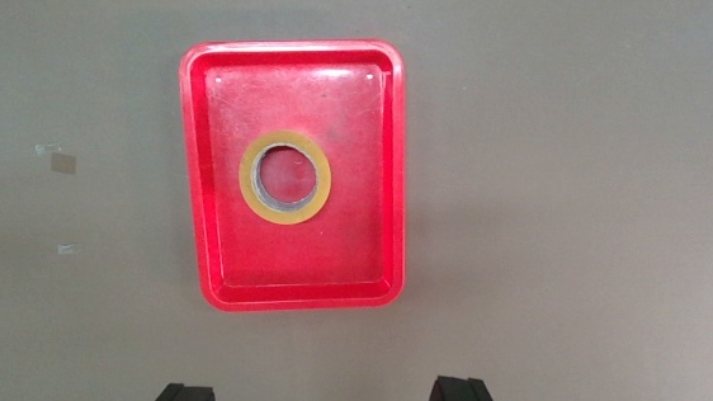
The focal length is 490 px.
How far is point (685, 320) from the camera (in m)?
0.706
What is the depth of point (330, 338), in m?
0.690
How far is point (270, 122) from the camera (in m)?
0.616
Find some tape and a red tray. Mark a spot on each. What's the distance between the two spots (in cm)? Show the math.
Tape: pixel (283, 213), depth ≈ 59.8 cm
Red tray: pixel (294, 122), depth ≈ 61.7 cm
Offset in the image plane ≈ 11.6 cm
Depth offset = 61.7 - 59.8 = 1.9 cm
Distance = √(offset in the image plane² + depth offset²) = √(11.6² + 1.9²) = 11.8 cm
